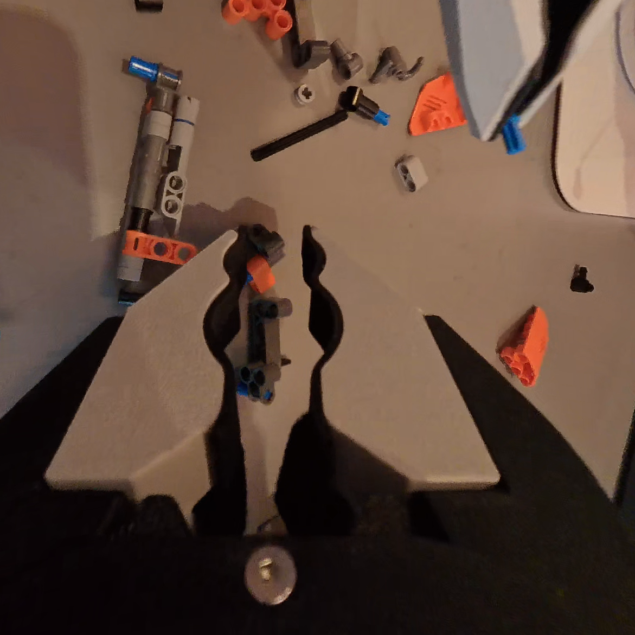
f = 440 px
what depth is the grey-and-orange beam assembly at <158, 174> at
Answer:
around 13.5 centimeters
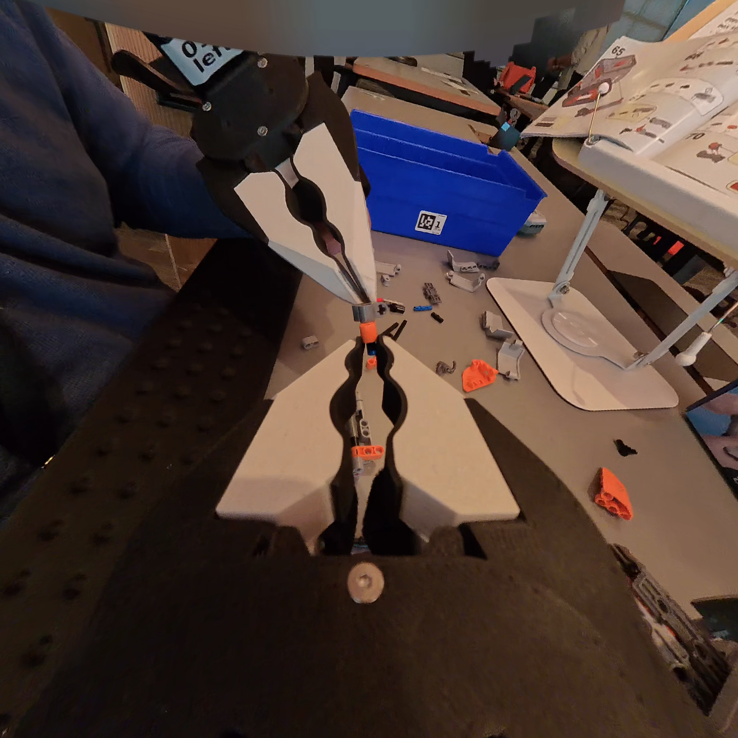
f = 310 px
what depth is the worktop at <499, 459> at
Answer:
around 7.5 centimeters
